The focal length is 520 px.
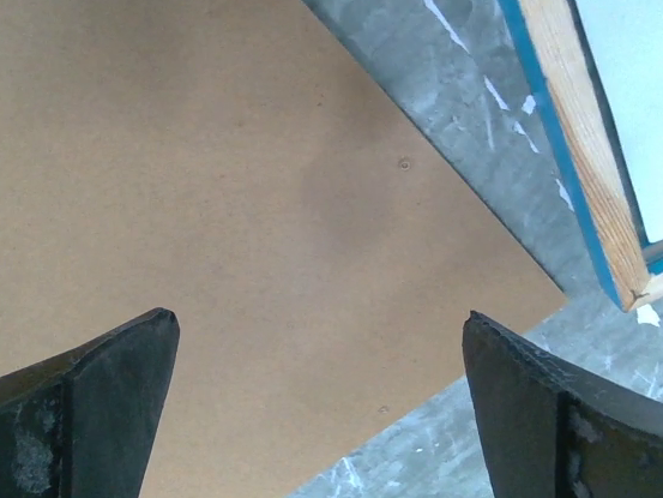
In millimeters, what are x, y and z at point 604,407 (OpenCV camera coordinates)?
(43, 25, 79)

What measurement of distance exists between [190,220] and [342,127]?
75mm

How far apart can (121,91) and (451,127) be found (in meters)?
0.127

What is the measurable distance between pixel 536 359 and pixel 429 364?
17.3cm

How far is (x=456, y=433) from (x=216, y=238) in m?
0.187

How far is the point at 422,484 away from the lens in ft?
1.072

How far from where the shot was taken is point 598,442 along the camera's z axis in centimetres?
7.1

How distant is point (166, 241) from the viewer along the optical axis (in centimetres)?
22.4

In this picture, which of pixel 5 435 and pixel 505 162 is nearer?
pixel 5 435

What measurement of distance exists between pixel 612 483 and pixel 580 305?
213 millimetres

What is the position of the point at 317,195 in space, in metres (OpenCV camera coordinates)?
(-0.006, -0.023, 0.218)

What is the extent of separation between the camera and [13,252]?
0.720 ft

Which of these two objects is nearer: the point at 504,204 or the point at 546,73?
the point at 546,73

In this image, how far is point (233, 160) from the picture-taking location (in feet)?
0.682

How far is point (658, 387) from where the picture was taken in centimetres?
29.8

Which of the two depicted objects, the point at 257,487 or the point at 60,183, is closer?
the point at 60,183

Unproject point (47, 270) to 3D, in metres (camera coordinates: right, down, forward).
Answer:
(-0.123, 0.009, 0.225)

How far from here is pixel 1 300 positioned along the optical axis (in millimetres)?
230

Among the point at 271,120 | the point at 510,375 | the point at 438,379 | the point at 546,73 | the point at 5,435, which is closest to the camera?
the point at 5,435

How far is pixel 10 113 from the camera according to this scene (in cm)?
19.2

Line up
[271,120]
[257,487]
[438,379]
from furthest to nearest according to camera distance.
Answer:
[257,487] → [438,379] → [271,120]

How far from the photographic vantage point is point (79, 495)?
9.4 centimetres

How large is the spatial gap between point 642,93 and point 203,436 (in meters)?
0.269
